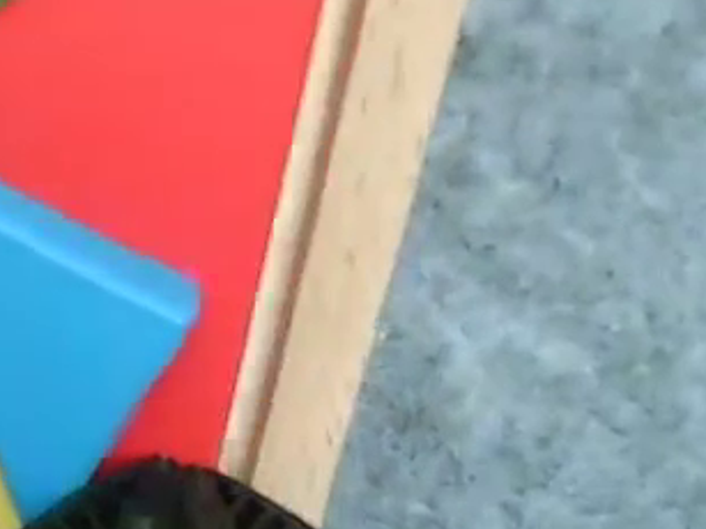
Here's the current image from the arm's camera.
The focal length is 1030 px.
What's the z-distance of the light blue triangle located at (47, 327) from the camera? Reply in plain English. Estimated at 98 mm.
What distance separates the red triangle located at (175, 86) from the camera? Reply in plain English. It's 98 mm away.
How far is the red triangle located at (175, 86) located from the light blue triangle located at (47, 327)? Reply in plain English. I get 26 mm.
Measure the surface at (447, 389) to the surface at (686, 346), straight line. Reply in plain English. It comes to 28 mm.
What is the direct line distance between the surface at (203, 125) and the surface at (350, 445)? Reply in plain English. They're about 47 mm apart.
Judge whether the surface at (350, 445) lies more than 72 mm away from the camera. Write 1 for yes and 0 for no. 1
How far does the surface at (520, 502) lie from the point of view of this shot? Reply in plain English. It's roughly 132 mm from the lens.
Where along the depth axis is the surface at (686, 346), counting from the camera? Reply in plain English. Depth: 124 mm.
